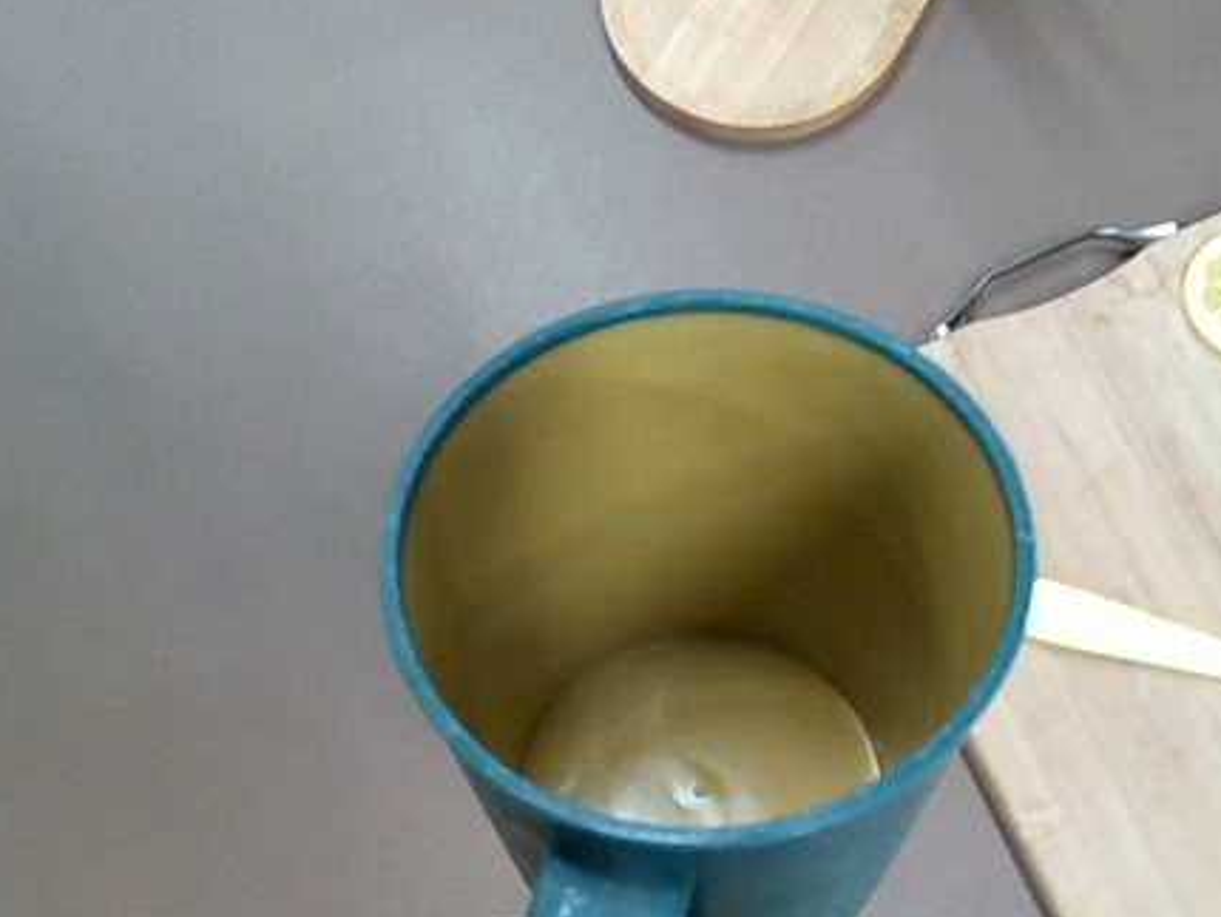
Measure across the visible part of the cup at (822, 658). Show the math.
Real size ≈ 7.0 cm
Endpoints: (454, 752), (1027, 607)
Size in pixels = √((1027 − 454)² + (752 − 607)²) = 591 px
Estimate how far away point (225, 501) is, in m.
0.451
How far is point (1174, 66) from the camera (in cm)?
47.6
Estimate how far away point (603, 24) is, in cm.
48.6
